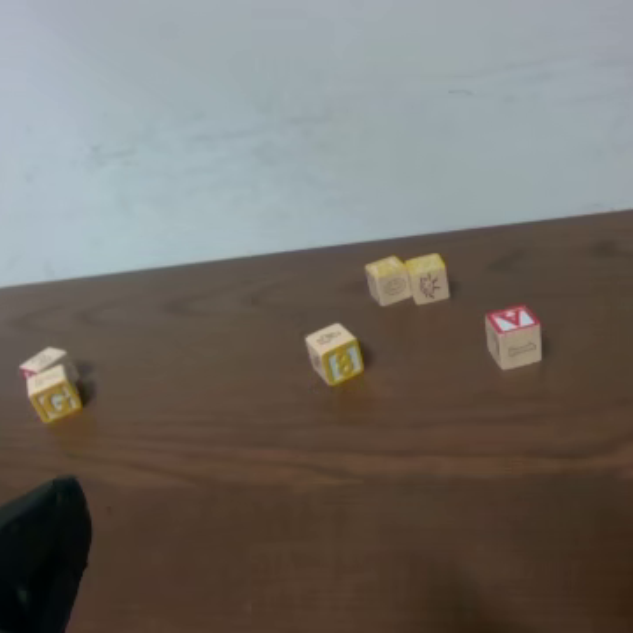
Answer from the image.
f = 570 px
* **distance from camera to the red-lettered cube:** 37.4 cm.
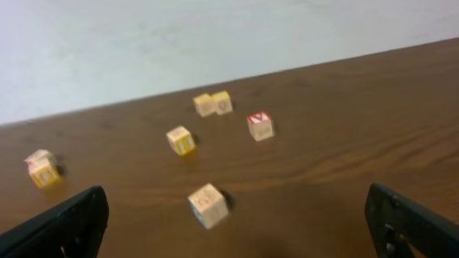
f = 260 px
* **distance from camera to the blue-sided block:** 27.8 cm.
